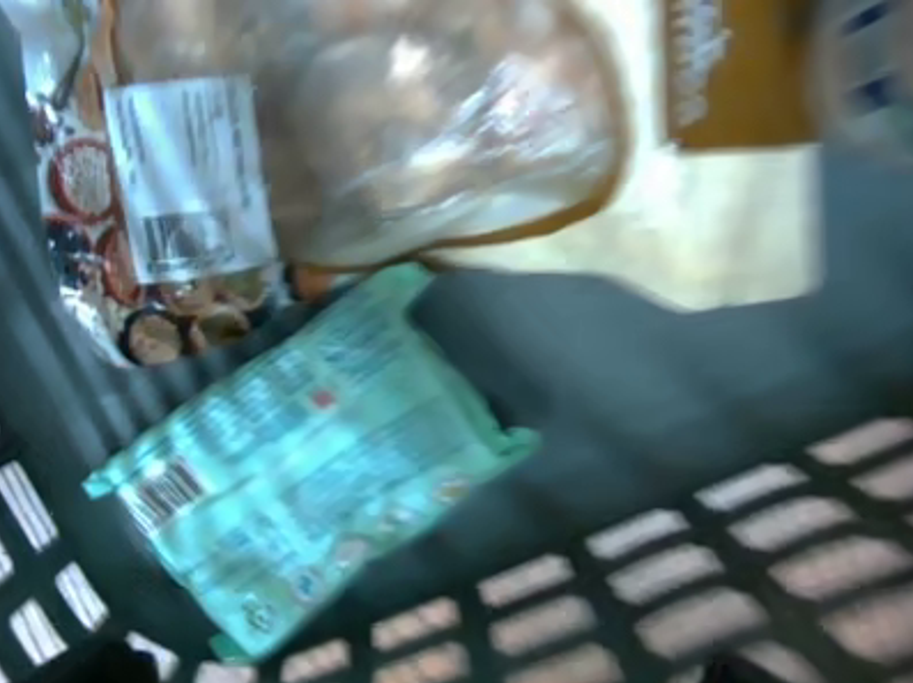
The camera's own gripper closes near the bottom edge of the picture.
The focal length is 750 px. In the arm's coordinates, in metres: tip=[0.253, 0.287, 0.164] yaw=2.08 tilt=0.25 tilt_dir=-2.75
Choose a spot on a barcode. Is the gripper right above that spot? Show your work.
Barcode: at (166, 493)
Spot straight below the gripper: (406, 449)
Gap right in the picture ≈ -0.072 m
Gap up in the picture ≈ -0.017 m
Picture right, in the arm's axes = (cos(yaw), sin(yaw)) = (cos(2.08), sin(2.08)) = (-0.487, 0.873)
Picture up, in the arm's axes = (-sin(yaw), cos(yaw)) = (-0.873, -0.487)
Move = gap right × picture right + gap up × picture up = -0.072 × (-0.487, 0.873) + (-0.017) × (-0.873, -0.487) = (0.050, -0.055) m
Target = tip + move = (0.253, 0.287) + (0.050, -0.055) = (0.303, 0.232) m
Length of the move = √(0.050² + (-0.055)²) = 0.074 m
Lined up (within 0.02 m)? 0.074 ≥ 0.02, so no
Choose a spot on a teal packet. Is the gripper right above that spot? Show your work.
Teal packet: at (318, 458)
Spot straight below the gripper: (406, 449)
Gap right in the picture ≈ -0.025 m
Gap up in the picture ≈ -0.004 m
Picture right, in the arm's axes = (cos(yaw), sin(yaw)) = (cos(2.08), sin(2.08)) = (-0.487, 0.873)
Picture up, in the arm's axes = (-sin(yaw), cos(yaw)) = (-0.873, -0.487)
Move = gap right × picture right + gap up × picture up = -0.025 × (-0.487, 0.873) + (-0.004) × (-0.873, -0.487) = (0.016, -0.020) m
Target = tip + move = (0.253, 0.287) + (0.016, -0.020) = (0.269, 0.267) m
Length of the move = √(0.016² + (-0.020)²) = 0.026 m
Lined up (within 0.02 m)? 0.026 ≥ 0.02, so no
